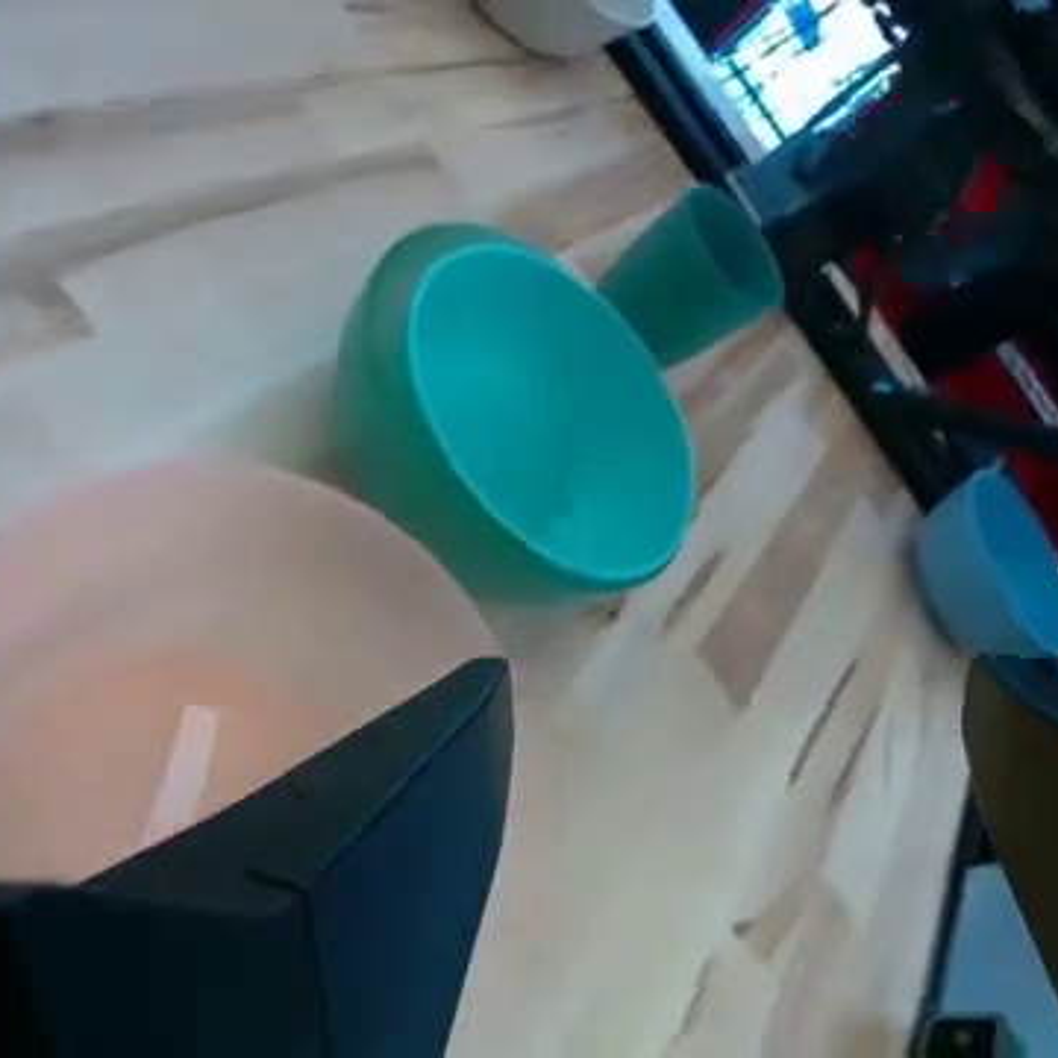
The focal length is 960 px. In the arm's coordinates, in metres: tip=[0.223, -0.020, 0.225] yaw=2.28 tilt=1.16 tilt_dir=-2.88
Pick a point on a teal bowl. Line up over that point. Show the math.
Teal bowl: pixel (512, 442)
Where the gripper would land: (29, 991)
Gap right in the picture ~ 0.117 m
Gap up in the picture ~ 0.249 m
Picture right, in the arm's axes = (cos(yaw), sin(yaw)) = (cos(2.28), sin(2.28)) = (-0.651, 0.759)
Picture up, in the arm's axes = (-sin(yaw), cos(yaw)) = (-0.759, -0.651)
Move = gap right * picture right + gap up * picture up = 0.117 * (-0.651, 0.759) + 0.249 * (-0.759, -0.651) = (-0.265, -0.073) m
New position = tip + move = (0.223, -0.020) + (-0.265, -0.073) = (-0.042, -0.093) m
Distance to move = sqrt((-0.265)**2 + (-0.073)**2) = 0.275 m
Lined up to begin with (within 0.02 m)? 0.275 >= 0.02, so no
